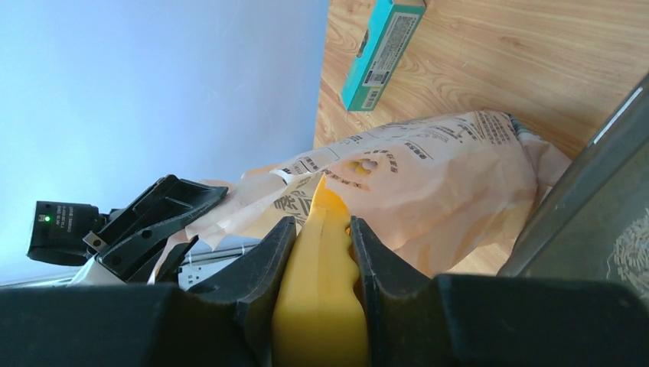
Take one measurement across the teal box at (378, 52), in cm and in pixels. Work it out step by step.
Physical size ≈ 5.8 cm
Endpoints: (361, 44), (398, 61)
Size in the image = sqrt((398 - 361)^2 + (61 - 44)^2) = 41 px
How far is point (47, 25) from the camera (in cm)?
59.0
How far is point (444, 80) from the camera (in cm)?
39.1
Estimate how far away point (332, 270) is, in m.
0.093
